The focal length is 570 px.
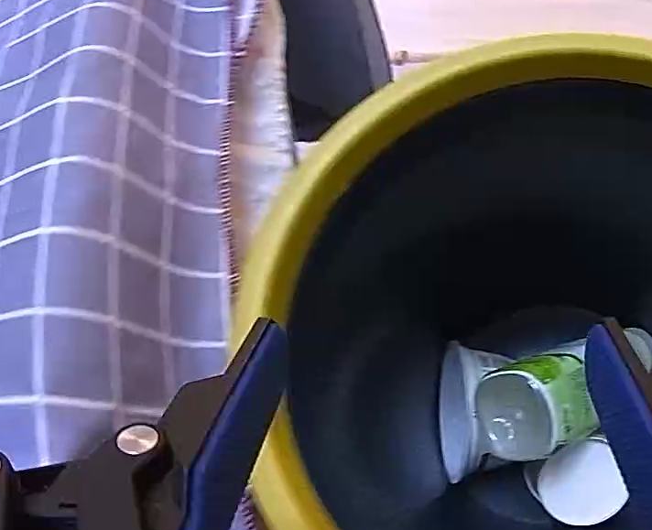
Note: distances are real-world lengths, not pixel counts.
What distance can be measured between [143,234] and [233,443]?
0.408 feet

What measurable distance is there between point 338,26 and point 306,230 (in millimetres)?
326

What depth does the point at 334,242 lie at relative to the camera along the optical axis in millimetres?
215

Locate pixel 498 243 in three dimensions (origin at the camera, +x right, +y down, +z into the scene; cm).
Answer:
(9.1, -1.0, 29.0)

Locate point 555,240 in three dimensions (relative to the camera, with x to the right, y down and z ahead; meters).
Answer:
(0.123, -0.012, 0.286)

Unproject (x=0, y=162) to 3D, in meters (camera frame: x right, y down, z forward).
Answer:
(-0.131, -0.035, 0.194)

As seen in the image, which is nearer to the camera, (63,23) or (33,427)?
(33,427)

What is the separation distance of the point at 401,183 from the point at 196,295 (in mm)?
93

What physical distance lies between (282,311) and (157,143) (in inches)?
3.34

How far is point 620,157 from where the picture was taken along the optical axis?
8.61 inches

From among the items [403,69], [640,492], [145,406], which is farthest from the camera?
[403,69]

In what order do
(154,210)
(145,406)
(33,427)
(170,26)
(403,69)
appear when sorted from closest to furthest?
(33,427) < (145,406) < (154,210) < (170,26) < (403,69)

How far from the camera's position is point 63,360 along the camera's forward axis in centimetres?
15.7

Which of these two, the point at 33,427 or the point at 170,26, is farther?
the point at 170,26

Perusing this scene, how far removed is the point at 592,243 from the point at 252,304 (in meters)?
0.19

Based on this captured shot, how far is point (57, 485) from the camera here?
0.256ft

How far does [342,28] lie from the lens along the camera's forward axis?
0.47 meters

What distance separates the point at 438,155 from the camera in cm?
22.5

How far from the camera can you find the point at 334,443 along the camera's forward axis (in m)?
0.22

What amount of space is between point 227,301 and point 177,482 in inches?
5.46

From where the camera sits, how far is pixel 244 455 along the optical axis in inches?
3.72

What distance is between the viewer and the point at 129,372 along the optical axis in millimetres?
173

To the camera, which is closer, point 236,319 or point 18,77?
point 236,319
